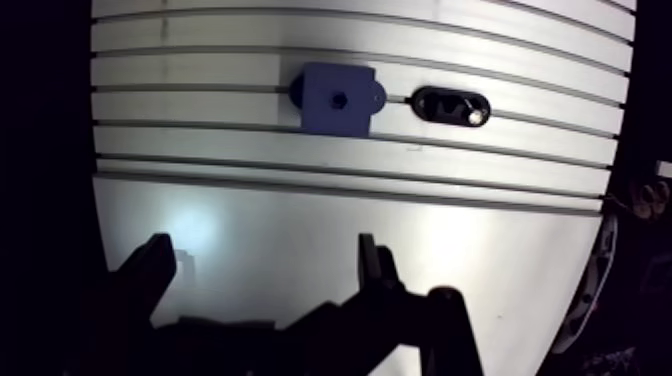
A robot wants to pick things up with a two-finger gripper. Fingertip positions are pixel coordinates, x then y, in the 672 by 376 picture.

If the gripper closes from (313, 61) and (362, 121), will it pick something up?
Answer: No

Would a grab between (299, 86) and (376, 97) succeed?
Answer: Yes

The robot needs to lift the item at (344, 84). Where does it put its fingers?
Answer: [[298, 94], [377, 101]]

